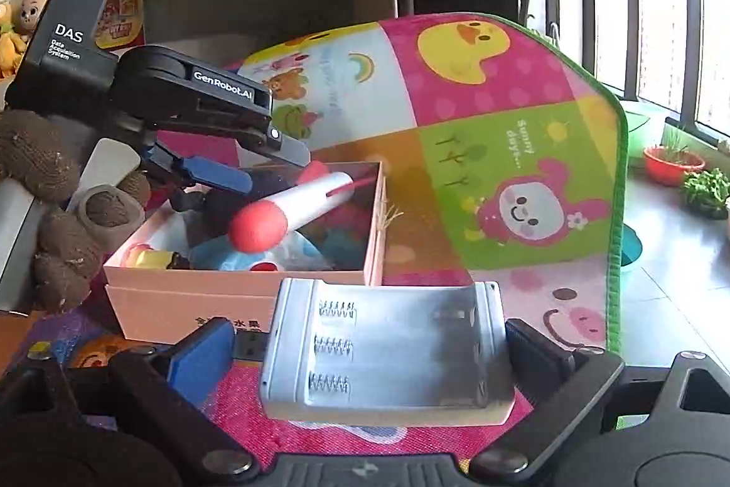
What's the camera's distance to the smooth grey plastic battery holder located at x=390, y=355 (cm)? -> 12.3 centimeters
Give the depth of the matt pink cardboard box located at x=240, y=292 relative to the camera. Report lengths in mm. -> 291 millimeters
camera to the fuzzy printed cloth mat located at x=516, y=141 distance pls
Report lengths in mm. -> 491 millimeters
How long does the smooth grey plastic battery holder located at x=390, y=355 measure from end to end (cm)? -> 6.6 centimeters
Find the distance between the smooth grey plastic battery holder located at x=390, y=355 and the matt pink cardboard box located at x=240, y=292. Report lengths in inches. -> 7.5 inches
